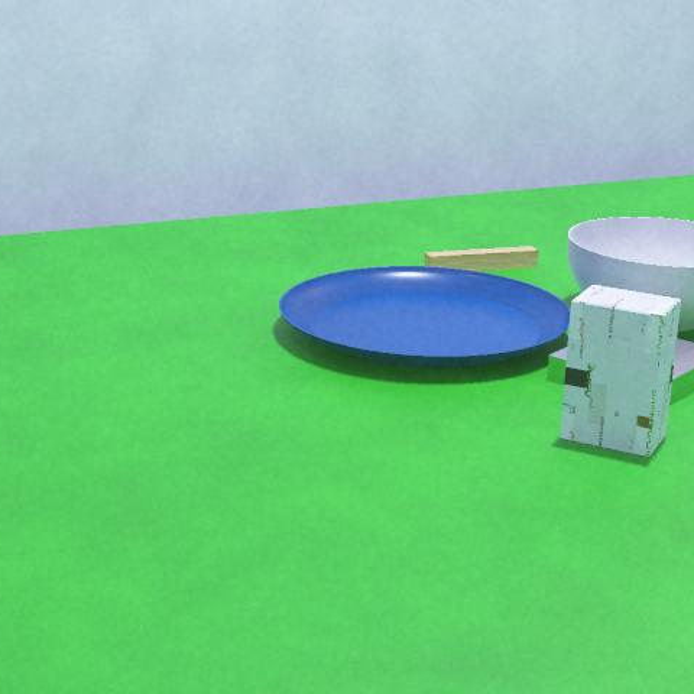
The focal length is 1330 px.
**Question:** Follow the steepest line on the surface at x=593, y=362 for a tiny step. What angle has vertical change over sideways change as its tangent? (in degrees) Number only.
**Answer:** 90

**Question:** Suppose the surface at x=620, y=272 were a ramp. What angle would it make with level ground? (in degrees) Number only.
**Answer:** 86

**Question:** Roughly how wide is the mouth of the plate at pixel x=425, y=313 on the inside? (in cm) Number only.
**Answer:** 18.2

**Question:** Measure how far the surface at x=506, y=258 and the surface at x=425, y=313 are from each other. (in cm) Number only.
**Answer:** 14.1

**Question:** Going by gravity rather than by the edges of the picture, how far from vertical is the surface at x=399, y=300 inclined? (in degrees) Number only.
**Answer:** 90

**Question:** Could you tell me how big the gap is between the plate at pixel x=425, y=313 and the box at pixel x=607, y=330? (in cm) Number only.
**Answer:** 6.6

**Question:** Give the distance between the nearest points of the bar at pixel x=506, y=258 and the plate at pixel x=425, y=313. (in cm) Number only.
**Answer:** 4.0

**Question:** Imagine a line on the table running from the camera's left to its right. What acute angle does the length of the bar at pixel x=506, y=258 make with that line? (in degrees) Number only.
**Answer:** 17

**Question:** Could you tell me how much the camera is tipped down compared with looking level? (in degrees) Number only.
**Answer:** 19

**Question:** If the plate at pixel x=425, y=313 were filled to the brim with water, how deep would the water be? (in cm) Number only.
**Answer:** 1.3

